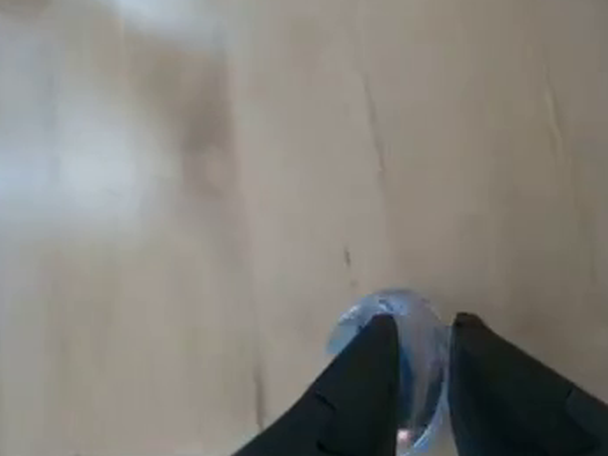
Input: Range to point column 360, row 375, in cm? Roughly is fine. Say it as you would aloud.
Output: Eight centimetres.
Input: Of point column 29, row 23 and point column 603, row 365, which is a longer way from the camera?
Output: Point column 29, row 23.
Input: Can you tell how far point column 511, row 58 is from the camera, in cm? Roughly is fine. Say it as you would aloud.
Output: Thirteen centimetres.
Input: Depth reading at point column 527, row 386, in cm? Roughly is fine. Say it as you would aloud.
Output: Seven centimetres.
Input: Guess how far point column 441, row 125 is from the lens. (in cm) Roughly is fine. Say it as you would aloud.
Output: Fourteen centimetres.
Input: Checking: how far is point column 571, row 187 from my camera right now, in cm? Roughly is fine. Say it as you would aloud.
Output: Twelve centimetres.
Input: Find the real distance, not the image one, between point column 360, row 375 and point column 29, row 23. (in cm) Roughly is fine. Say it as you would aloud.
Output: Twenty-seven centimetres.
